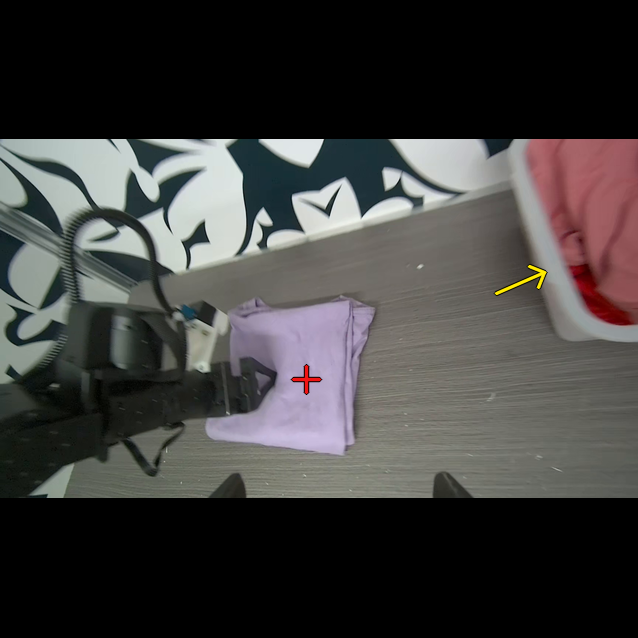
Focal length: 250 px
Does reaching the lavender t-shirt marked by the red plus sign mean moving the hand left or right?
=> left
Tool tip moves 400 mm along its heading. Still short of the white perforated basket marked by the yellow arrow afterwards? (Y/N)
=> N
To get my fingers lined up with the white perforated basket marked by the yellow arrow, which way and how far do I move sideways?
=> 201 mm to the right
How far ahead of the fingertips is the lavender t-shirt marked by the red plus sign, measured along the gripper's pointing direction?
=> 271 mm
